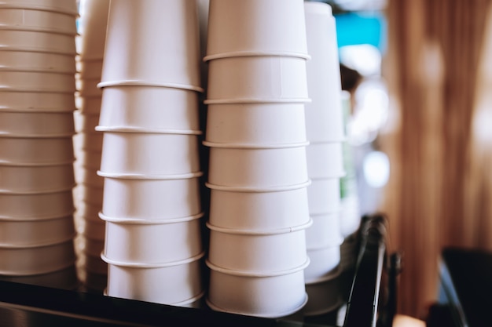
Give me the range from the camera to the spot at 246,212.
[A] 49.2 cm
[B] 219.8 cm
[C] 464.6 cm
[D] 104.0 cm
=> A
Between the spot at 93,34 and the white paper cup seen at 257,166, which is nearer the lens?
[A] the spot at 93,34
[B] the white paper cup seen at 257,166
=> B
Tell me the distance between the camera and the inverted paper cup seen at 258,208.
[A] 49.0 cm
[B] 92.4 cm
=> A
So how far is the inverted paper cup seen at 258,208 from the white paper cup seen at 257,166?
[A] 3.6 cm
[B] 2.0 cm
[C] 6.6 cm
=> A
does the camera sit more than 30 cm from the spot at 225,106
[A] No
[B] Yes
=> B
What is the depth value of the spot at 137,234?
[A] 88.0 cm
[B] 49.1 cm
=> B
Measure the spot at 137,234 to the spot at 225,106, straight line.
[A] 13.4 cm
[B] 8.0 cm
[C] 4.8 cm
[D] 2.9 cm
=> A
I need the actual distance from the spot at 246,212 to the spot at 93,34, not the on-screen one.
[A] 144.2 cm
[B] 80.5 cm
[C] 44.9 cm
[D] 25.0 cm
=> D
